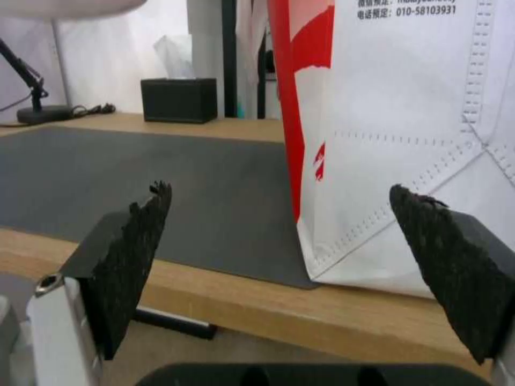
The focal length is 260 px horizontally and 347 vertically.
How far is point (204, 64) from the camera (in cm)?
98.2
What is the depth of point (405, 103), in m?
0.19
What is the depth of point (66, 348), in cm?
5.9
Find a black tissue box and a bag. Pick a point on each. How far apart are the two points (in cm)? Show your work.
Black tissue box: pixel (170, 99), depth ≈ 79.0 cm
Bag: pixel (397, 89), depth ≈ 19.1 cm
Gap across the image ≈ 40.1 cm
Depth gap = 79.0 - 19.1 = 59.9 cm
Total distance = √(gap across the image² + depth gap²) = √(40.1² + 59.9²) = 72.1 cm
